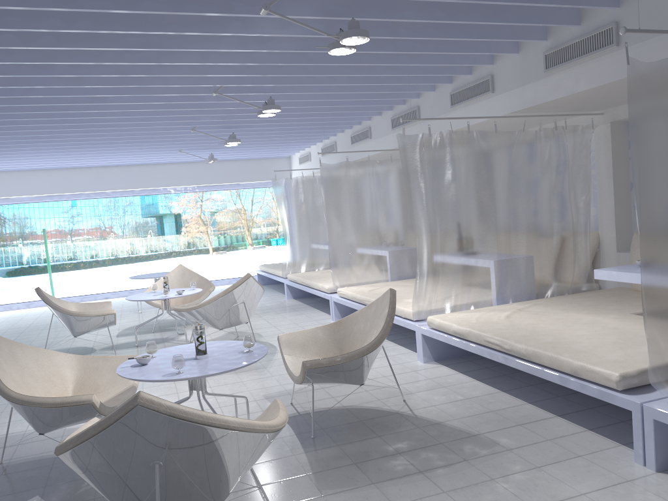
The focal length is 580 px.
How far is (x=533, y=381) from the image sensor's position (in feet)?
13.2

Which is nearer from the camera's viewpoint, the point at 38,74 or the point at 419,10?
the point at 419,10

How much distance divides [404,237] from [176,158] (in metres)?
5.09

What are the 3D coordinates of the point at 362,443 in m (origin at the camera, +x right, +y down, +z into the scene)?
(0.16, 1.07, 3.19)

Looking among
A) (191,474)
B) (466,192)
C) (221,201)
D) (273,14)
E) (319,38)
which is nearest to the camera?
(191,474)

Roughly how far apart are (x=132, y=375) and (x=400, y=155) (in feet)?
8.81

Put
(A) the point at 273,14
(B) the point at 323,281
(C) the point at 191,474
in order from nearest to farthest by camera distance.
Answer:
(C) the point at 191,474, (A) the point at 273,14, (B) the point at 323,281

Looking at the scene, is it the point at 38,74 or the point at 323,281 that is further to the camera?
the point at 323,281

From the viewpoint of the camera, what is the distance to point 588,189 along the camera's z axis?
17.1 feet

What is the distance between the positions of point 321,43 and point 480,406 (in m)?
2.74

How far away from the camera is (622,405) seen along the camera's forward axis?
108 inches

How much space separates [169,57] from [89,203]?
891 centimetres

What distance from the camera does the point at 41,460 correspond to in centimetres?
333

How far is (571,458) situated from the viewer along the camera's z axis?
9.22 feet

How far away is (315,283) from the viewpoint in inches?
292

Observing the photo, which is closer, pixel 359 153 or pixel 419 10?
pixel 419 10

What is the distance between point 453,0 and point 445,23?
78 centimetres

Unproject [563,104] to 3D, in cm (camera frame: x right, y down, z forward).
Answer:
(187, -119, 470)

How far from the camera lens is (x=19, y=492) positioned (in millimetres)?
2929

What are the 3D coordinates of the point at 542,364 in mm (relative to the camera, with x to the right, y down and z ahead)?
(1211, 665, 3360)

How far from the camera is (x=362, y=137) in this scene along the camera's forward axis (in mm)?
8028

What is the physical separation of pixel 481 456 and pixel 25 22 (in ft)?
11.2

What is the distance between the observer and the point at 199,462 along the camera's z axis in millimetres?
2045
